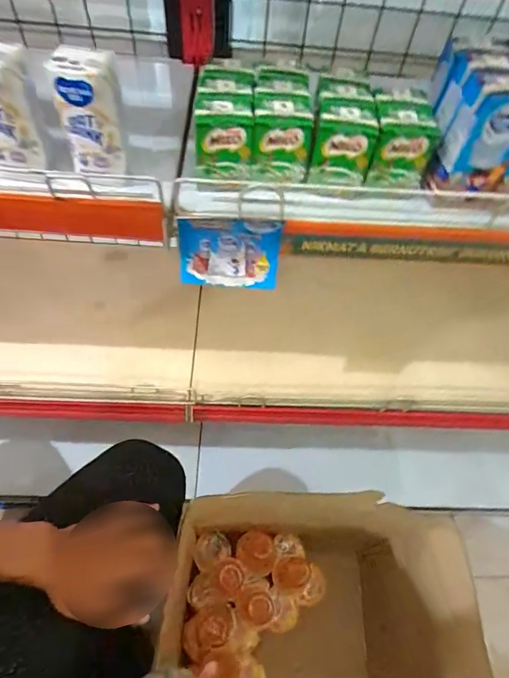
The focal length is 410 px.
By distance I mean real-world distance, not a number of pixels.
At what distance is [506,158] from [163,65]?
1.485 ft

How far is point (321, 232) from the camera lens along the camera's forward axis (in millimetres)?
402

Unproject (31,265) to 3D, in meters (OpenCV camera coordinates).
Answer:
(-0.431, -0.143, 0.794)

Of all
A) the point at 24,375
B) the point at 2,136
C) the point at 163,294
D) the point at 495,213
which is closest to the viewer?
the point at 2,136

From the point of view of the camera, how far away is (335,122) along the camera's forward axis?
0.367 meters

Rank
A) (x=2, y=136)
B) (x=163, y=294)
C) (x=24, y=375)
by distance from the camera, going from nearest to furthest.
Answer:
(x=2, y=136) → (x=24, y=375) → (x=163, y=294)

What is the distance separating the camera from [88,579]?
40.4 centimetres

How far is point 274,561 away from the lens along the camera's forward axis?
2.635 feet

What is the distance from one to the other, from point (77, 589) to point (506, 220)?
0.544 meters

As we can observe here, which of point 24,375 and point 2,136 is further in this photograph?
point 24,375

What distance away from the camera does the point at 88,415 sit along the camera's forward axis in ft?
2.190

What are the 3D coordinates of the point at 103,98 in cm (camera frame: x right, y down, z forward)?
(-12.2, -19.6, 33.4)

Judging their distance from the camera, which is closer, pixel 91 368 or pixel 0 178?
pixel 0 178

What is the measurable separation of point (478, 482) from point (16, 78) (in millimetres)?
1097

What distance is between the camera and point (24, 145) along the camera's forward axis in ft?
1.192

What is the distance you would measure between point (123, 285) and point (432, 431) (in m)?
0.790

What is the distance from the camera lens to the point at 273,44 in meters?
0.569

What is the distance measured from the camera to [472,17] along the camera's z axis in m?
0.536

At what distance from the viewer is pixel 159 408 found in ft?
2.185

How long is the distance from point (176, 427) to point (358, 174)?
0.679 meters

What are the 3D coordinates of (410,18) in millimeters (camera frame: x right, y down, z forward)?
(205, -424, 542)

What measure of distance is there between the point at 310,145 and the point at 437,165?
0.130 metres

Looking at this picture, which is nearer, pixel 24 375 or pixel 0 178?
pixel 0 178
